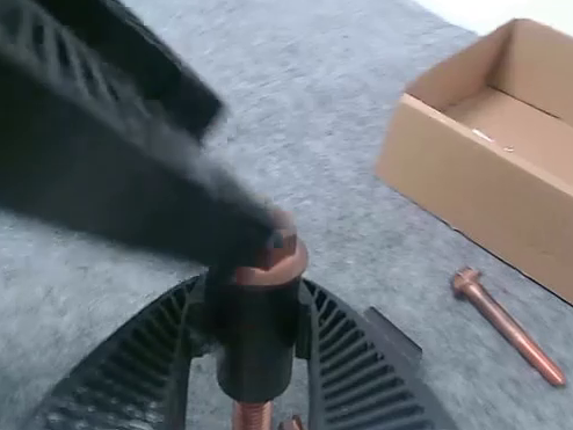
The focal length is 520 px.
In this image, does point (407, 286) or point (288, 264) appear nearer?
point (288, 264)

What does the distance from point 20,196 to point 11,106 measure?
12 millimetres

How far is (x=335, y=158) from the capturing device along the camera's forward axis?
37.3 centimetres

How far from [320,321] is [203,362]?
16.6 centimetres

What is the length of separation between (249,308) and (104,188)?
0.045 meters

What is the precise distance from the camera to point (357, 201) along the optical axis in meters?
0.347

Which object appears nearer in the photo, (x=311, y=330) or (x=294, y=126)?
(x=311, y=330)

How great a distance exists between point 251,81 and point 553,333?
0.913 feet

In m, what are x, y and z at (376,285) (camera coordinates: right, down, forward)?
(0.052, 0.041, 0.304)

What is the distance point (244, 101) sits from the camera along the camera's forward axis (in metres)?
0.401

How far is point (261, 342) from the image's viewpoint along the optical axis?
0.115 meters

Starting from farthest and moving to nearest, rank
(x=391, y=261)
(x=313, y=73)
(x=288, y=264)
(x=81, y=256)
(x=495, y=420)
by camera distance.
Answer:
(x=313, y=73)
(x=391, y=261)
(x=81, y=256)
(x=495, y=420)
(x=288, y=264)

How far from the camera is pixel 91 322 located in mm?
266

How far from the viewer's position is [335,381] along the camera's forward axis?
94 millimetres

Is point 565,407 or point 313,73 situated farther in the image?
point 313,73

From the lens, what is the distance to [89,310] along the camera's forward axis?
0.270 meters

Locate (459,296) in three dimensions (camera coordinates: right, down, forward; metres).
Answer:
(0.101, 0.047, 0.307)

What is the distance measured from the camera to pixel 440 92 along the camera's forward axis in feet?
1.268

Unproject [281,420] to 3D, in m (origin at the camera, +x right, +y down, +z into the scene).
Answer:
(-0.002, 0.095, 0.248)

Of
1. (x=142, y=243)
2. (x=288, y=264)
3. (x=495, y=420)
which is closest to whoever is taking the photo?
(x=142, y=243)

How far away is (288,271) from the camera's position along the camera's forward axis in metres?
0.107

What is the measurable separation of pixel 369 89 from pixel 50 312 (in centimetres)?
29.6

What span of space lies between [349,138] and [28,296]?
237 millimetres
